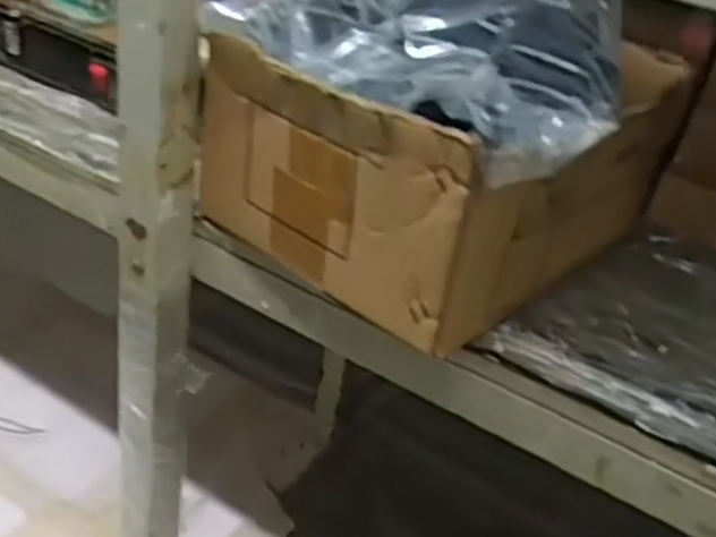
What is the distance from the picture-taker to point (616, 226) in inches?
26.96

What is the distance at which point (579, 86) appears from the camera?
1.494ft

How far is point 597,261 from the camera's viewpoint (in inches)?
26.97

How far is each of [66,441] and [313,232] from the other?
0.58 metres

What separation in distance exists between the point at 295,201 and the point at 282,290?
0.322 ft

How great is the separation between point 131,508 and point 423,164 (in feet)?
1.62

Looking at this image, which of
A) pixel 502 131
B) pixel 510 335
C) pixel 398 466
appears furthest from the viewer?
pixel 398 466

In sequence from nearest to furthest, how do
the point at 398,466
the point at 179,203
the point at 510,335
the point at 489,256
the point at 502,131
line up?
the point at 502,131 < the point at 489,256 < the point at 510,335 < the point at 179,203 < the point at 398,466

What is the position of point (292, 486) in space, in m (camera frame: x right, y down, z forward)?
(-0.083, 0.277, 1.034)

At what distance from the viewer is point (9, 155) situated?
74.9 cm

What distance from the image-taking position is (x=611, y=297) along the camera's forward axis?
0.63 meters

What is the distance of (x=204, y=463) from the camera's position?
3.243 ft

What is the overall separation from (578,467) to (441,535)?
473 millimetres

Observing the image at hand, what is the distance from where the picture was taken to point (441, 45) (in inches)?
18.17

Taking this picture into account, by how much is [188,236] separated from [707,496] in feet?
1.36

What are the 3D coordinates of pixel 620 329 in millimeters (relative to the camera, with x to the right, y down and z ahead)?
(192, 44, 587)

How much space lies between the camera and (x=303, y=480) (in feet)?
3.42

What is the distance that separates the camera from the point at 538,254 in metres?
0.56

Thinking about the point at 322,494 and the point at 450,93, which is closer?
the point at 450,93

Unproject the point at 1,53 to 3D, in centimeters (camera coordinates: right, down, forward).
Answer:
(-35.3, -21.3, 81.6)

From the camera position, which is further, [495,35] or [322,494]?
[322,494]

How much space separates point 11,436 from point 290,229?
1.942 feet

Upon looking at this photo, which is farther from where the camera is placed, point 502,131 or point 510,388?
point 510,388
